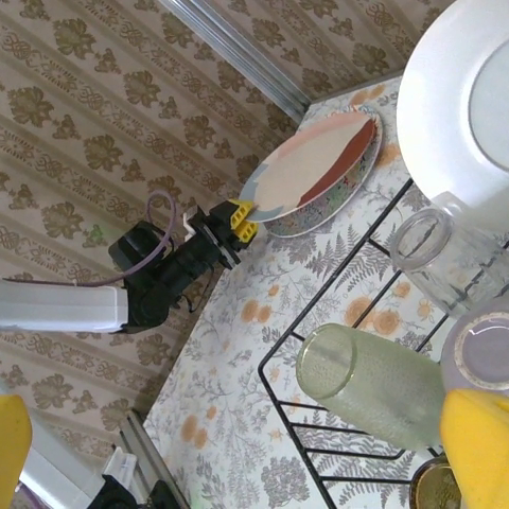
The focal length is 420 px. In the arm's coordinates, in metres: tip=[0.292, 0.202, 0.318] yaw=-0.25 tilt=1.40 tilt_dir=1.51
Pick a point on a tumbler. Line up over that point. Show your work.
Tumbler: pixel (375, 387)
Going straight down, the gripper lands: right of the picture
Error right in the picture ≈ -0.061 m
Error up in the picture ≈ 0.111 m
Picture right, in the arm's axes = (cos(yaw), sin(yaw)) = (cos(-0.25), sin(-0.25)) = (0.969, -0.247)
Picture up, in the arm's axes = (-sin(yaw), cos(yaw)) = (0.247, 0.969)
Move = error right × picture right + error up × picture up = -0.061 × (0.969, -0.247) + 0.111 × (0.247, 0.969) = (-0.032, 0.123) m
New position = tip + move = (0.292, 0.202) + (-0.032, 0.123) = (0.260, 0.325) m
Length of the move = √((-0.032)² + 0.123²) = 0.127 m
Already lined up (within 0.02 m)? 0.127 ≥ 0.02, so no
